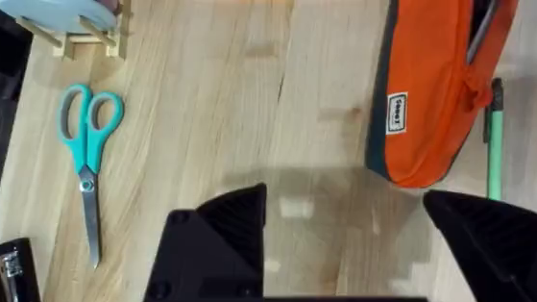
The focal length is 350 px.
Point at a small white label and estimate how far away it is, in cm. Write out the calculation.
Pixel: (397, 99)
Edge pixels: (396, 93), (396, 133)
Apparent size = 133 − 93 = 40 px
Actual size ≈ 3.7 cm
Distance from the camera = focal length × actual size ÷ apparent size = 350 × 3.7 ÷ 40 = 32.4 cm
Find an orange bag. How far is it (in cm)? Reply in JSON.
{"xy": [433, 90], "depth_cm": 29.3}
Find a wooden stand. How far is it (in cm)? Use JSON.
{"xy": [110, 38], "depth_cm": 39.5}
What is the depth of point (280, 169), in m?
0.372
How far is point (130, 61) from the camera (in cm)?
41.1
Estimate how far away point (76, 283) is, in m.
0.391
